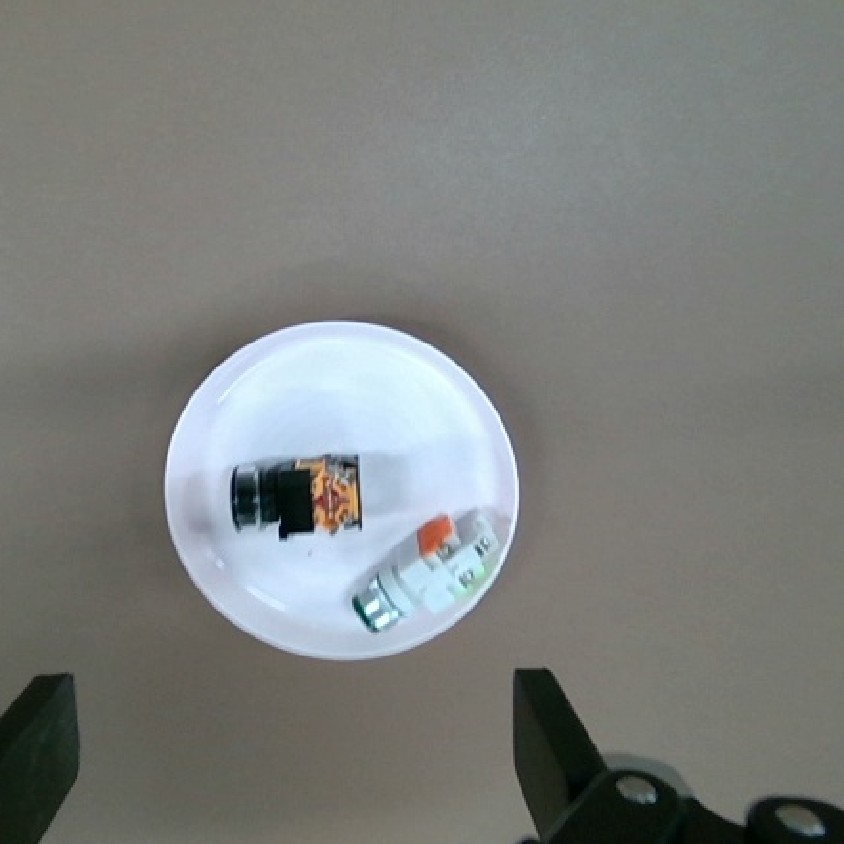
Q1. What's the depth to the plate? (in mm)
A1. 389 millimetres.

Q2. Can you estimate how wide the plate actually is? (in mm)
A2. 186 millimetres.

